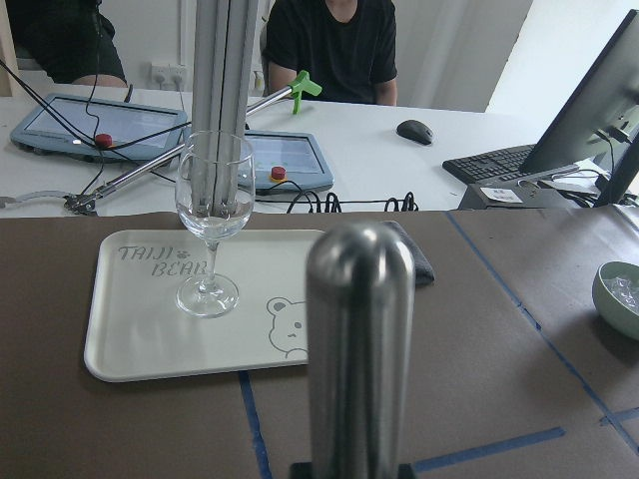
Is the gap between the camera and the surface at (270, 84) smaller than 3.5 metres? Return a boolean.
True
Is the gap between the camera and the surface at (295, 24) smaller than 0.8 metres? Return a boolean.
False
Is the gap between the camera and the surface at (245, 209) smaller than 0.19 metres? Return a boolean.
False
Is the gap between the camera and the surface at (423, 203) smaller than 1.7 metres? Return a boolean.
True
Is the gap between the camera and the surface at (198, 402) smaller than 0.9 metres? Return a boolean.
True
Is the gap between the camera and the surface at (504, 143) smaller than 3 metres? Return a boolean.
True
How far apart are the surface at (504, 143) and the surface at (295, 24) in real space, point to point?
0.73 metres
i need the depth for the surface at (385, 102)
1.66 metres
